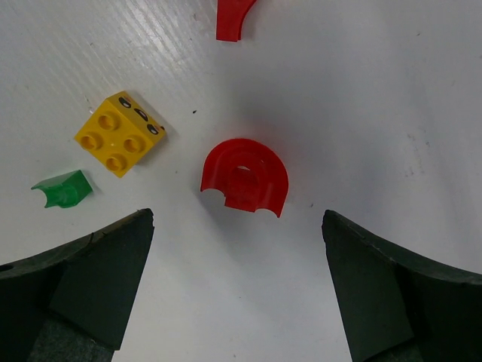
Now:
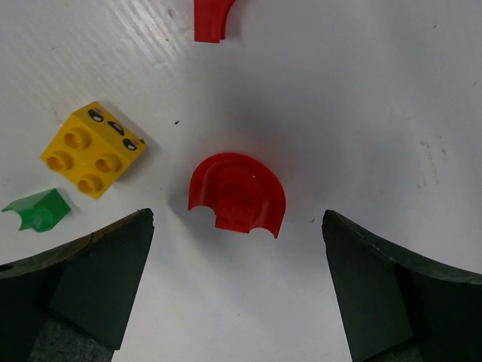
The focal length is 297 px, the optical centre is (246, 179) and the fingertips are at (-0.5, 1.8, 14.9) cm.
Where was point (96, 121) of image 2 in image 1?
[125, 107]
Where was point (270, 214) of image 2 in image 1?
[274, 196]
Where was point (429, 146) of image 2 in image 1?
[415, 139]
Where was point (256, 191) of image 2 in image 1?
[262, 173]
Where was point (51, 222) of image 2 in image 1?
[76, 198]
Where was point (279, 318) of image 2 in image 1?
[278, 301]
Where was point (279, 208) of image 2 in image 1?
[282, 190]
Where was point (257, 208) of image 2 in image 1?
[263, 190]
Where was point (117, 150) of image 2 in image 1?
[143, 133]
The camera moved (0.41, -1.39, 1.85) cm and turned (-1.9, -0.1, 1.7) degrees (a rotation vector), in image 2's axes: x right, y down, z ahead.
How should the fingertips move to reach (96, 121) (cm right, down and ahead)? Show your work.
Same point in image 1: (125, 107)
Lens distortion: small
Corrected for the turn = (125, 107) rotated by (1.9, 0.1, -1.7) degrees = (122, 100)
Shift in x = 122 - 96 = 26 px
Pixels from centre = 122 - 246 = -124 px
Depth = (focal length · move right - pixels from centre · move ahead) / shift = (297 · 0.41 - (-124) · 1.85) / 26 = (121.77 - (-229.4)) / 26 = 351.17 / 26 = 13.5 cm
Right of the camera = (x - centre x) · depth / focal length = (96 - 246) · 13.5 / 297 = -6.8 cm
Down from the camera = (y - centre y) · depth / focal length = (121 - 179) · 13.5 / 297 = -2.6 cm
Offset = (right, down, depth) - fingertips = (-6.8, -2.6, 13.5) - (-0.5, 1.8, 14.9) = (-6.3, -4.4, -1.4) cm
Between the fingers? no
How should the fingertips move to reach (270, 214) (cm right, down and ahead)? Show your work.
Same point in image 1: (274, 196)
Lens distortion: small
Corrected for the turn = (274, 196) rotated by (1.9, 0.1, -1.7) degrees = (275, 185)
Shift in y = 185 - 214 = -29 px
Pixels from centre = 185 - 179 = 6 px
Depth = (focal length · move down - pixels from centre · move ahead) / shift = (297 · (-1.39) - 6 · 1.85) / (-29) = (-412.83 - 11.1) / (-29) = -423.93 / (-29) = 14.6 cm
Right of the camera = (x - centre x) · depth / focal length = (270 - 246) · 14.6 / 297 = 1.2 cm
Down from the camera = (y - centre y) · depth / focal length = (214 - 179) · 14.6 / 297 = 1.7 cm
Offset = (right, down, depth) - fingertips = (1.2, 1.7, 14.6) - (-0.5, 1.8, 14.9) = (1.7, -0.1, -0.3) cm
Between the fingers? yes
